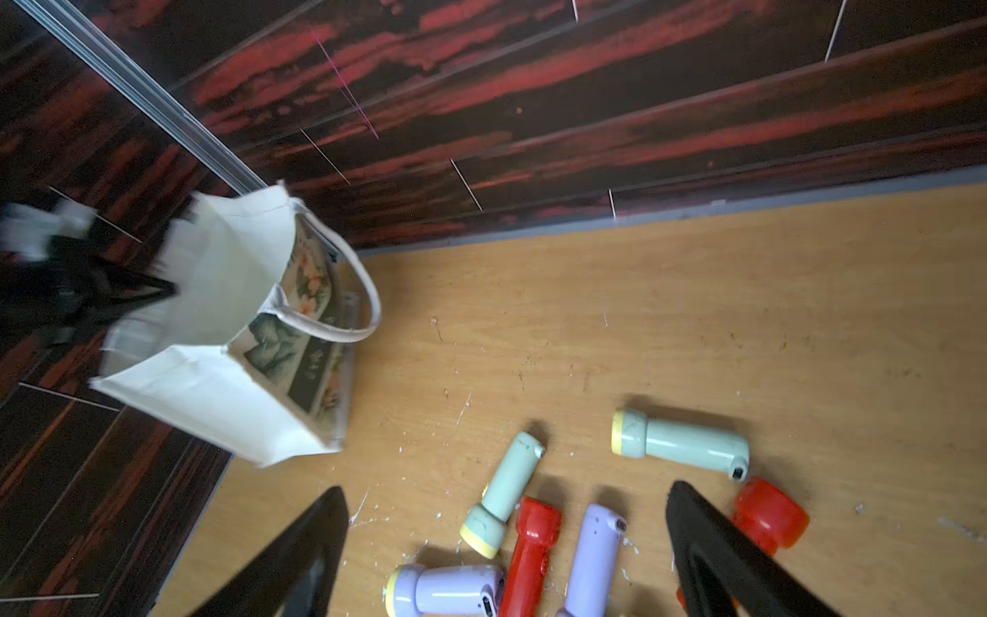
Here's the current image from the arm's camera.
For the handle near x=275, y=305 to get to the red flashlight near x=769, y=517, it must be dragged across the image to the right.
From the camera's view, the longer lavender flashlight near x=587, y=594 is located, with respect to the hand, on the right.
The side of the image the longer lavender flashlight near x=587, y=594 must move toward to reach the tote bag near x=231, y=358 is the left.
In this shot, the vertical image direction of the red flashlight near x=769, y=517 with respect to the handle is down.
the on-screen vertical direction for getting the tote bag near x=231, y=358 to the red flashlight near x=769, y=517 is down
